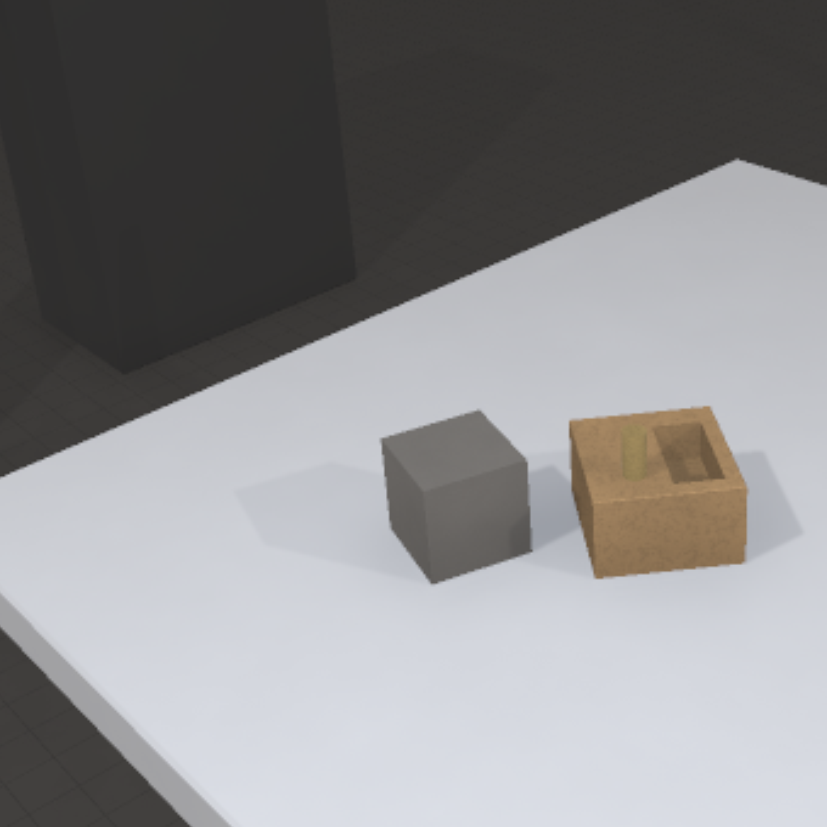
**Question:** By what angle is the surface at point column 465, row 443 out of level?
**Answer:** approximately 0 degrees

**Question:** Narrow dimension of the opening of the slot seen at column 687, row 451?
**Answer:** approximately 0.9 in

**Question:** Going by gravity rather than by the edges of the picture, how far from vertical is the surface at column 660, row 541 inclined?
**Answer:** approximately 0 degrees

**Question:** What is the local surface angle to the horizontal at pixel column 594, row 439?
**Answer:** approximately 0 degrees

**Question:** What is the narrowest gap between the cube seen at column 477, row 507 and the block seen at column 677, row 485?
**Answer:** approximately 1.0 in

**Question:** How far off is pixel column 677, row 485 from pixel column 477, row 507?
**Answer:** approximately 3.4 in

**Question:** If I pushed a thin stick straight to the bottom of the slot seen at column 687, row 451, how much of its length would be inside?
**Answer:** approximately 0.7 in

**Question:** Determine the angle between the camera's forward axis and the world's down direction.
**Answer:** approximately 59 degrees

